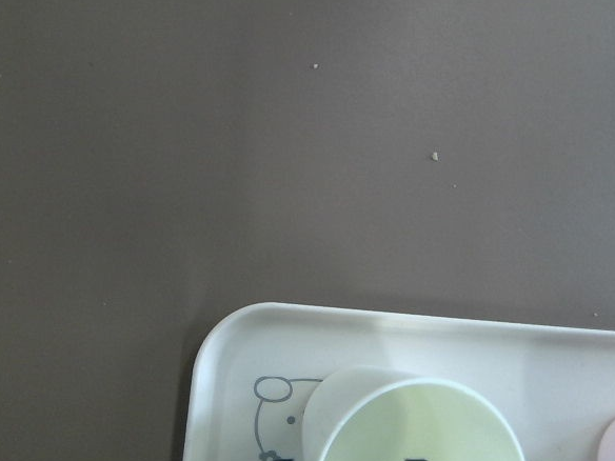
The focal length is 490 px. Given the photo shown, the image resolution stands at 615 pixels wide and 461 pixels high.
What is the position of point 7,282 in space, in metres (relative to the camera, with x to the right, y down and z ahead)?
(-0.137, 0.024, 0.225)

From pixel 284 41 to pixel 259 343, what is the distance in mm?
156

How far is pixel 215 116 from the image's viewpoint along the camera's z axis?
0.248 metres

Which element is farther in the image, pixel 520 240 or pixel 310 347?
pixel 520 240

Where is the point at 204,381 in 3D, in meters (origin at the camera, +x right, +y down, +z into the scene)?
(-0.048, 0.070, 0.230)

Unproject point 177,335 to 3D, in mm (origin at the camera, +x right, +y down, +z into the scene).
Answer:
(-62, 50, 235)

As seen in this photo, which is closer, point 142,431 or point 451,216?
point 142,431

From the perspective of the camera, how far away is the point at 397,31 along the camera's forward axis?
0.268m

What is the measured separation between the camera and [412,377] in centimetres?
25.2

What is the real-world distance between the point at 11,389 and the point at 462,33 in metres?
0.292

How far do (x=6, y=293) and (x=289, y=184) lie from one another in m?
0.140

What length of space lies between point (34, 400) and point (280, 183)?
151 mm

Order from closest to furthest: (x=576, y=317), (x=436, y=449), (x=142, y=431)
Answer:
(x=142, y=431), (x=436, y=449), (x=576, y=317)

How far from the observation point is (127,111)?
241mm

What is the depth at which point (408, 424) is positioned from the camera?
24.9 cm

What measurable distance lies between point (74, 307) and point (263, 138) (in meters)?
0.121

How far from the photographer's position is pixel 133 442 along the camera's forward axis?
0.228 metres

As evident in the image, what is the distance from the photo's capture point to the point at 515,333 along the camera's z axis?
0.261 metres

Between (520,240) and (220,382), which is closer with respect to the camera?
(220,382)

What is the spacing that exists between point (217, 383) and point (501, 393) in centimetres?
14.8

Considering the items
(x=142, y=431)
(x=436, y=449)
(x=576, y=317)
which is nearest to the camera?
(x=142, y=431)

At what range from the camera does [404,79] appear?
0.874ft

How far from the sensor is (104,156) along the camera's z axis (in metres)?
0.237
